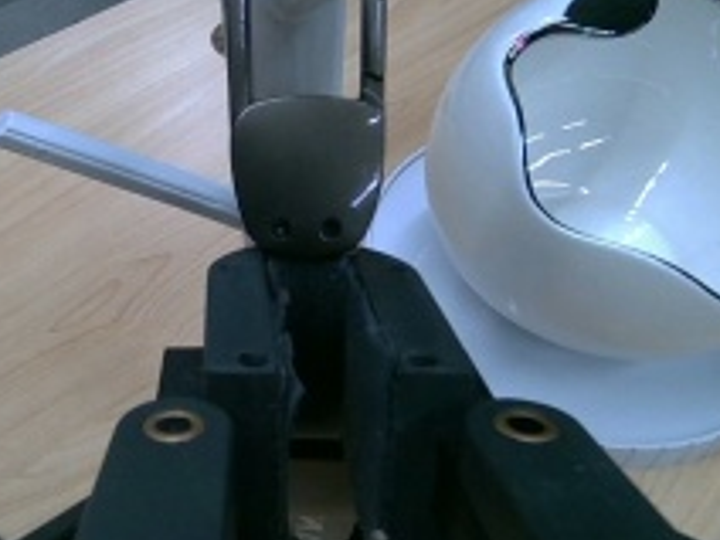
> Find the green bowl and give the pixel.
No green bowl in view, so I can't say.
